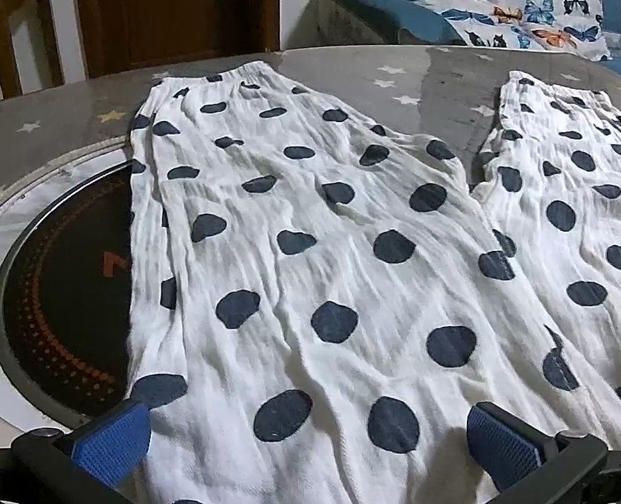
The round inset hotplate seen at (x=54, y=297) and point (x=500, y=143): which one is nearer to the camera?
round inset hotplate seen at (x=54, y=297)
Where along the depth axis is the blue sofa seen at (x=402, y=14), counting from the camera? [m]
1.362
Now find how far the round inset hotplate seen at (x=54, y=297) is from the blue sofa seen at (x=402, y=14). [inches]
56.2
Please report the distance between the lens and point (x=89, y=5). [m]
1.723
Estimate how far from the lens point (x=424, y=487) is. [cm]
13.0
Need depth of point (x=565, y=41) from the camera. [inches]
76.0
